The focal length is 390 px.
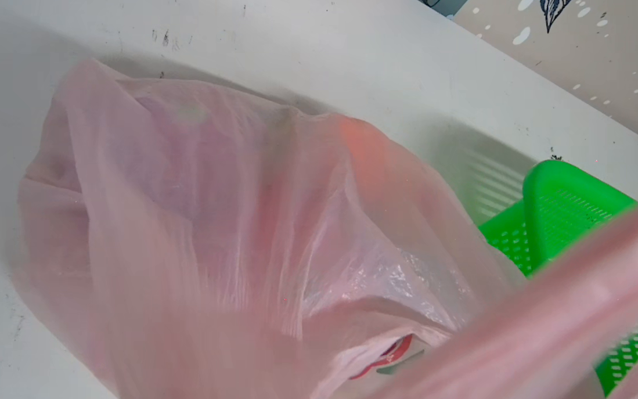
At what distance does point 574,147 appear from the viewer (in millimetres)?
628

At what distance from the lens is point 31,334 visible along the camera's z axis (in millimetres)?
212

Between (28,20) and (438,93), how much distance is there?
0.418 m

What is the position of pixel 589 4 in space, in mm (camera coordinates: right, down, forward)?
(364, -247, 568)

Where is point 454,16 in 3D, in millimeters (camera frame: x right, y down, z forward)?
(190, -242, 579)

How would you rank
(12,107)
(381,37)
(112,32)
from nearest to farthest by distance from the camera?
(12,107)
(112,32)
(381,37)

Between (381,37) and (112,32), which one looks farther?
(381,37)

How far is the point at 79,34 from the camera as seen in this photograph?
0.284 meters

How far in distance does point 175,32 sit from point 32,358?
0.821 feet

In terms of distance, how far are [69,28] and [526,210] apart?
38.5 centimetres

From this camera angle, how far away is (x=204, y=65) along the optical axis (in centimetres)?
33.2

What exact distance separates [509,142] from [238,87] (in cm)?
37.9

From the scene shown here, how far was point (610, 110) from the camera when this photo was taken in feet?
2.433

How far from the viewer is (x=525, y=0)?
563 mm

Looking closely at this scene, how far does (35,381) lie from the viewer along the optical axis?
20.7cm

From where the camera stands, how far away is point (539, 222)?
33.1 centimetres

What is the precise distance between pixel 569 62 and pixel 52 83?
2.321ft

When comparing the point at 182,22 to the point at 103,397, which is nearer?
the point at 103,397

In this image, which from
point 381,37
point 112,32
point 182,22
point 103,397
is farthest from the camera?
point 381,37

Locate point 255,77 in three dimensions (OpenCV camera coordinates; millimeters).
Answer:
(-60, -104, 357)

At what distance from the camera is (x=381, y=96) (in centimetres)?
43.8

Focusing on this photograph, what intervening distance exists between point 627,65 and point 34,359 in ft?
2.727
